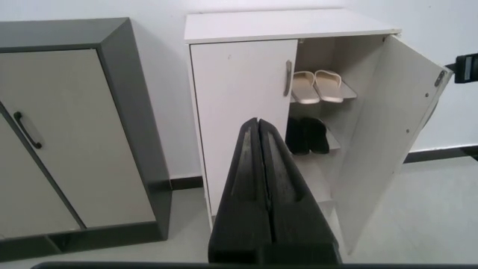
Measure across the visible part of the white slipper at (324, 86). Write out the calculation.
True size: about 8.5 cm
Opposite edges: (314, 86), (340, 86)
Apparent size = 340 - 314 = 26 px
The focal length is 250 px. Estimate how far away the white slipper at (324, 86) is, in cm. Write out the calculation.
Depth = focal length * true size / apparent size = 250 * 8.5 / 26 = 81.7 cm
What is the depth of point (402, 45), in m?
0.56
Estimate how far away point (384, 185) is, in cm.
65.5
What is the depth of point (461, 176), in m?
1.21
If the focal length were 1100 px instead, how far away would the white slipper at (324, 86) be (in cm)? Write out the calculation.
Depth = focal length * true size / apparent size = 1100 * 8.5 / 26 = 359.6 cm
